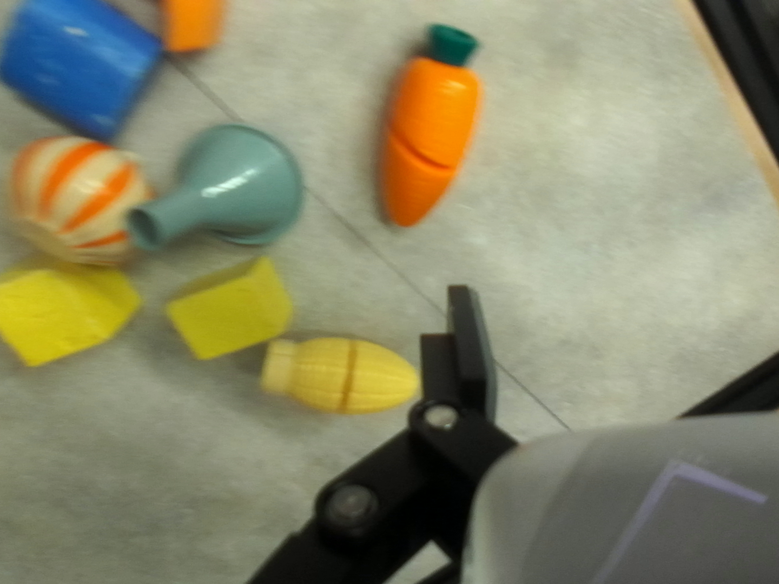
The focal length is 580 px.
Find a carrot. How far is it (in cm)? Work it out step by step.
Position in the image: (437, 94)
Endpoints: (390, 116), (470, 138)
Span in pixels = √((470 - 390)² + (138 - 116)²) = 83 px
Real span ≈ 3.2 cm
Depth = focal length · real span / span in pixels = 580 · 3.2 / 83 = 22.4 cm
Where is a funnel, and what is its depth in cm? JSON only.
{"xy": [235, 197], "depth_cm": 23.2}
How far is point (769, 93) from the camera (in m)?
0.27
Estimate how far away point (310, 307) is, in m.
0.29
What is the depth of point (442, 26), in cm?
21.8
